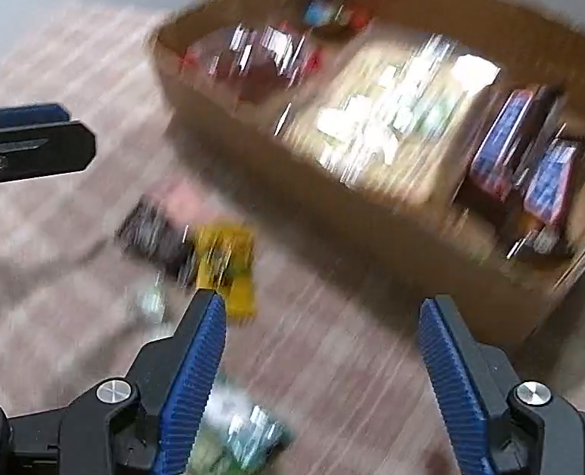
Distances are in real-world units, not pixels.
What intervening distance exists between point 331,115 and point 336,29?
121mm

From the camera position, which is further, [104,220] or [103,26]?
[103,26]

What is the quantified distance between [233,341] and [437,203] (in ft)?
0.354

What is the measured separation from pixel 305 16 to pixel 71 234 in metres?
0.223

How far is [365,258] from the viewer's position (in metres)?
0.211

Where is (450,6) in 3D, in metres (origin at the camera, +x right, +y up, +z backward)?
(0.101, 0.148, -0.262)

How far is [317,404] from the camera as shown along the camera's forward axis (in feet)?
0.596

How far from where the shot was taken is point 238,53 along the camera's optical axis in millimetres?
231

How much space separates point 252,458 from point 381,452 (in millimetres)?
49

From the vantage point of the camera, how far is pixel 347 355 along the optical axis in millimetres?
192

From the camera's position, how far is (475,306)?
0.536 ft

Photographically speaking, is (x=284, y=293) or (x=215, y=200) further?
(x=215, y=200)

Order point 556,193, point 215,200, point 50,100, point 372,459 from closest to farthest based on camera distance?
1. point 372,459
2. point 556,193
3. point 215,200
4. point 50,100

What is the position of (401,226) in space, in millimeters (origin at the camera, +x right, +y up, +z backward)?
(38, 4, -158)

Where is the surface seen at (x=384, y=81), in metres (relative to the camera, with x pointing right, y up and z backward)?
(0.046, 0.078, -0.221)

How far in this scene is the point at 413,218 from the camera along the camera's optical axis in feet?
0.488

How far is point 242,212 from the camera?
24.4cm

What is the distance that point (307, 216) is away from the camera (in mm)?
228

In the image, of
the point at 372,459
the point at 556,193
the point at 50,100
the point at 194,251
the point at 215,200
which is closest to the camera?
the point at 372,459

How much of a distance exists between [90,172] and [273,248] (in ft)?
0.456

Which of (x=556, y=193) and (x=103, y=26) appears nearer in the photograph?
(x=556, y=193)

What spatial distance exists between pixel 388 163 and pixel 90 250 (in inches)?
6.50

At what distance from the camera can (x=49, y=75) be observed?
0.364m
